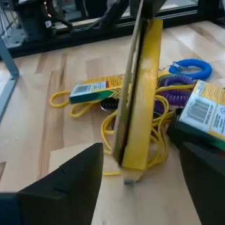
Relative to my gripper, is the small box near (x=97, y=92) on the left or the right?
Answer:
left
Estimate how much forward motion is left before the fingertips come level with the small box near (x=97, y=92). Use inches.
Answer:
4.7 in
